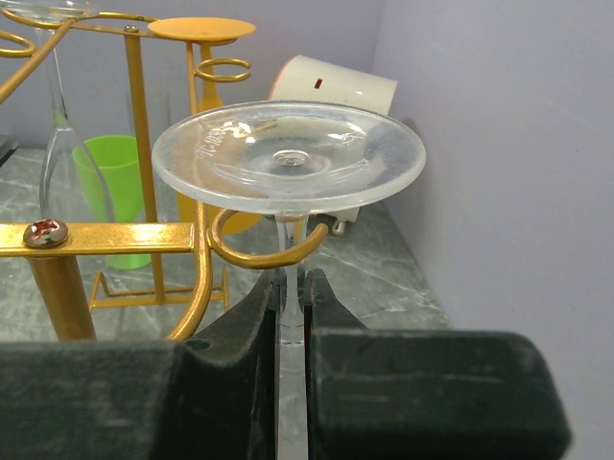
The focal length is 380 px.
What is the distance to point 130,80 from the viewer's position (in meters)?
0.273

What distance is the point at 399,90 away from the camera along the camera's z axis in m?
0.691

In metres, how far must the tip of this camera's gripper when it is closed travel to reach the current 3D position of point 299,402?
0.307

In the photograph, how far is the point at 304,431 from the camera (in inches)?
14.95

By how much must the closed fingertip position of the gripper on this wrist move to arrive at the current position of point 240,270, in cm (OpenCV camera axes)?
(-10.6, 4.7, 40.7)

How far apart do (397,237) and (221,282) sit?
0.325 m

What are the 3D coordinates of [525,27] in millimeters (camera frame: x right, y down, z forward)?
(227, -215, 401)

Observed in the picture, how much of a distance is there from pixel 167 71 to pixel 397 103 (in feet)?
1.474

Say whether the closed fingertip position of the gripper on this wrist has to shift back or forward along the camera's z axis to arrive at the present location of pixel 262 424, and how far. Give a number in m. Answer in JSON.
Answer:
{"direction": "back", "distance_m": 0.063}

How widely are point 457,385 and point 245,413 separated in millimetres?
49

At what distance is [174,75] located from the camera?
29.01 inches

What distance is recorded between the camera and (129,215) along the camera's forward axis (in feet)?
1.574

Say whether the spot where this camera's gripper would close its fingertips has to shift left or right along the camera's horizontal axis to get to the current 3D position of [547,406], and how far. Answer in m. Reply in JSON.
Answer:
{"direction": "right", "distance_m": 0.021}

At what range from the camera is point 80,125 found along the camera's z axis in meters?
0.759

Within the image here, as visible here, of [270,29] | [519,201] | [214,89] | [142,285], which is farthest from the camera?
[270,29]

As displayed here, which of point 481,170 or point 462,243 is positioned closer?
point 481,170

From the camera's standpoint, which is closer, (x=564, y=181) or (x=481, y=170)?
(x=564, y=181)

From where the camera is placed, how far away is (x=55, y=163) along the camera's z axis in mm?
294

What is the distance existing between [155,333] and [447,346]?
482mm

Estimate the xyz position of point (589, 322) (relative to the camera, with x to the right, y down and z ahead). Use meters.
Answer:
(0.249, 0.086, 0.337)

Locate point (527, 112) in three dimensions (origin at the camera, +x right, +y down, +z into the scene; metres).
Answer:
(0.229, -0.124, 0.402)

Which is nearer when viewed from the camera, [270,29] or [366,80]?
[366,80]

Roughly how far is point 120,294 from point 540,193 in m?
0.512

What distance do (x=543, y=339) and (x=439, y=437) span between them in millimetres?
437

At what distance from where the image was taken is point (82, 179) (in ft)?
1.011

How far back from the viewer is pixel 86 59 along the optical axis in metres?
0.694

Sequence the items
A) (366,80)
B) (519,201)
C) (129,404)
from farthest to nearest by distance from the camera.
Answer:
(366,80) > (519,201) > (129,404)
